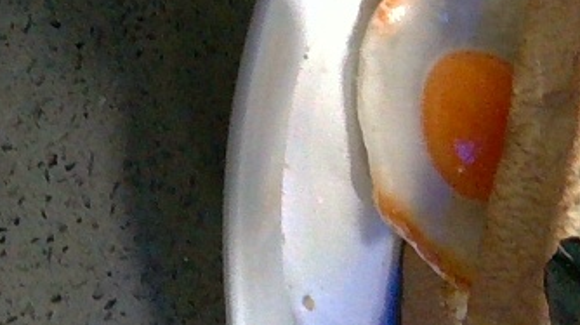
Gust hitting the fried egg at (438, 120) on its outward-facing side: would it move right or left in the photo?
Left
If the fried egg at (438, 120) were shoved to the right across the picture, would it head toward the edge or the middle?
The edge
